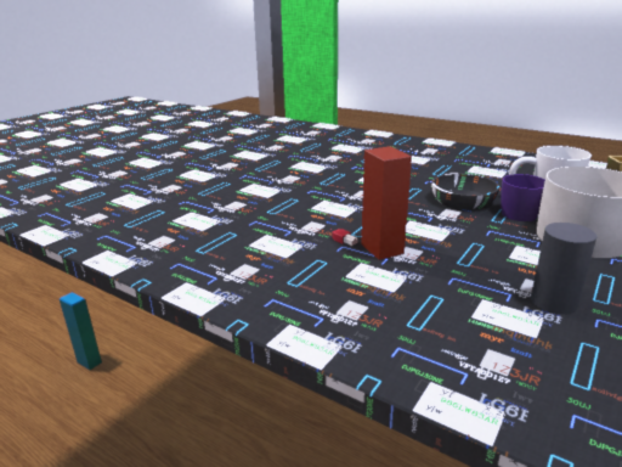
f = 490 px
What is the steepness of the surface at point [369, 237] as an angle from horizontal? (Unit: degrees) 90 deg.
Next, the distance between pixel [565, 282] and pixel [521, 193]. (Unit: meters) 0.23 metres.
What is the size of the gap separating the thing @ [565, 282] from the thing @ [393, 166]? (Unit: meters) 0.16 metres.
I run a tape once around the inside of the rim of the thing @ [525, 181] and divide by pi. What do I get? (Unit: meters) 0.06 metres.
